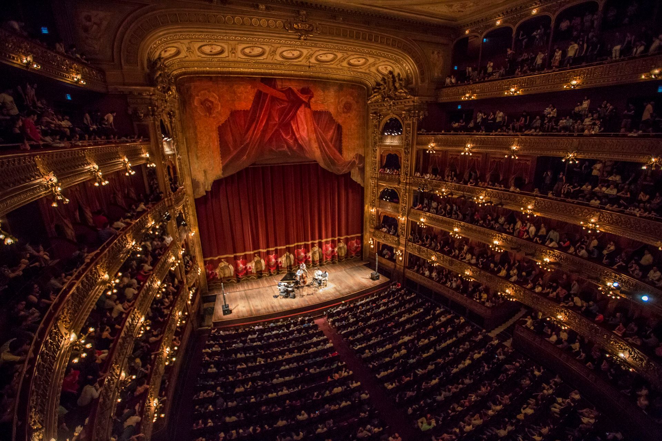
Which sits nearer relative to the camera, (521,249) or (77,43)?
(77,43)

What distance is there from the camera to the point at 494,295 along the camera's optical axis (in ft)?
48.2

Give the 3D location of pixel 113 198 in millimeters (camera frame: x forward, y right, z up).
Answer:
(9562, -6612, 667)

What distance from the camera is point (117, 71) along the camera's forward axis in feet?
33.9

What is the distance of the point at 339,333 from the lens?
13.8 meters

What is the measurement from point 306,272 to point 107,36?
42.7ft

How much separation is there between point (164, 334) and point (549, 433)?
11.6 m

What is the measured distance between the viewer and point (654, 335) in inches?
373

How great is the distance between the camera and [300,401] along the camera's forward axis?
32.7 ft

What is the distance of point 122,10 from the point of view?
32.9 ft

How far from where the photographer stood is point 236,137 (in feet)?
52.4

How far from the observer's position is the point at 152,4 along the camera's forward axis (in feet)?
33.6

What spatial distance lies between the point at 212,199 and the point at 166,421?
10306 mm

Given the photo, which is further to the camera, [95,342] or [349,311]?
[349,311]

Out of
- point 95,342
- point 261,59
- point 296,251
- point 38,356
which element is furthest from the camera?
point 296,251

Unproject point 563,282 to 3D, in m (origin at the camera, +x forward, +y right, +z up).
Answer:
(12.47, 9.24, -2.47)

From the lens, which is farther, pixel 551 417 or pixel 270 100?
pixel 270 100

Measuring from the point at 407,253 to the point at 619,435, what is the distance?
1055 centimetres

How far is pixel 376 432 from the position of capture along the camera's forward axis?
8953 mm

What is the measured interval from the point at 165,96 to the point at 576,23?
15908mm

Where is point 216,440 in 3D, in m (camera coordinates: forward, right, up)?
(8.71, -3.19, -6.12)

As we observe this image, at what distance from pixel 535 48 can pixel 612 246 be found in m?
8.52

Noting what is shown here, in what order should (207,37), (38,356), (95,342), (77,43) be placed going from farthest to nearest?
(207,37), (77,43), (95,342), (38,356)
